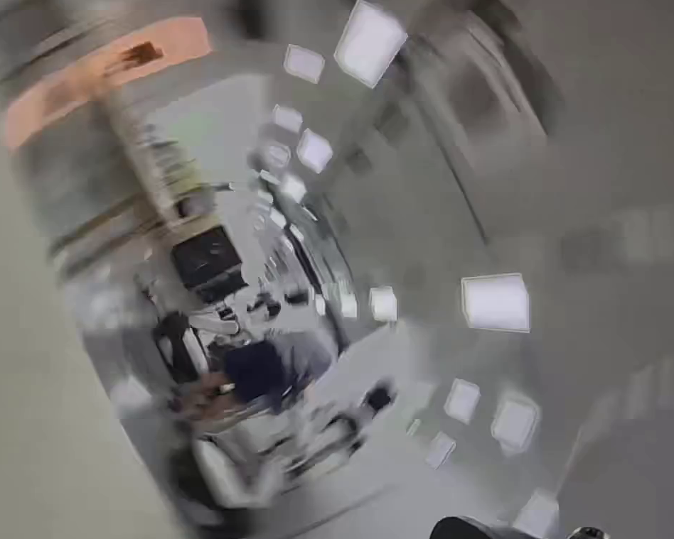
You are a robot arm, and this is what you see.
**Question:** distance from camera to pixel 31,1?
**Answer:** About 1.65 meters.

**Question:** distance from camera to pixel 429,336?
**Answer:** About 6.39 meters.

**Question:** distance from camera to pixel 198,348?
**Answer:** About 3.51 meters.

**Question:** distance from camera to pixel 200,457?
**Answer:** About 2.10 meters.

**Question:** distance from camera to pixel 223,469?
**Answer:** About 2.14 meters.

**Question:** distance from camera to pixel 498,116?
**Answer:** About 2.99 meters.

